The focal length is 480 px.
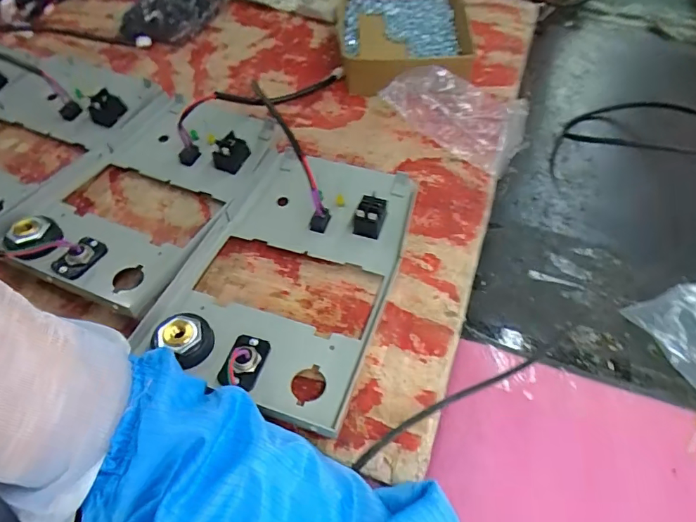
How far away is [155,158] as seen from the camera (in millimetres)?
446

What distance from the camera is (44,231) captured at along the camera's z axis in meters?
0.372

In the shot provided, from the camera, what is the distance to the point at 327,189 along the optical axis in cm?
41.0

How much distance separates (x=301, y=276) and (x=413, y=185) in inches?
4.99

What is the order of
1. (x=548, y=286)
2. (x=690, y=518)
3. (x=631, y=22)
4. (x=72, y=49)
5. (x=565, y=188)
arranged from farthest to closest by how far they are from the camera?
(x=631, y=22)
(x=72, y=49)
(x=565, y=188)
(x=548, y=286)
(x=690, y=518)

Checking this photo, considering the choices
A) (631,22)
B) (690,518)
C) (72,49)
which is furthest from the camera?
(631,22)

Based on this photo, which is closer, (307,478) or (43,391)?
(43,391)

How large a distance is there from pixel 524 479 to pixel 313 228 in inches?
9.26

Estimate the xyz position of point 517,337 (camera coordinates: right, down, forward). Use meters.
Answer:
(0.128, 0.058, 0.359)

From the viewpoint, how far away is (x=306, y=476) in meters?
0.249

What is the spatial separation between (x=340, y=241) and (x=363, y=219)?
2.7 cm

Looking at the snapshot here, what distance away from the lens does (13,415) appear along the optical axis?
0.201 m

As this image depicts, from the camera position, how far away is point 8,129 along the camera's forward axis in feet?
1.574

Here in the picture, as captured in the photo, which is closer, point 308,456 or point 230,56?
point 308,456

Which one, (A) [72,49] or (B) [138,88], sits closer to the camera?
(B) [138,88]

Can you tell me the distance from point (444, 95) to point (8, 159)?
0.419m

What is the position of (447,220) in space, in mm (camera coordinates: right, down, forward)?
(86, -35, 409)

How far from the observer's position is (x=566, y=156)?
475 millimetres

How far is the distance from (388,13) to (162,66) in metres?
0.270

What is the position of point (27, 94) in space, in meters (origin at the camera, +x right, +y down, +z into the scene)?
(-0.325, -0.169, 0.490)

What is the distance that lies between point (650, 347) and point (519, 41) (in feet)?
1.311

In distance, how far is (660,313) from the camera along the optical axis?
1.141ft

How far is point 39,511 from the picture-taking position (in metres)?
0.223
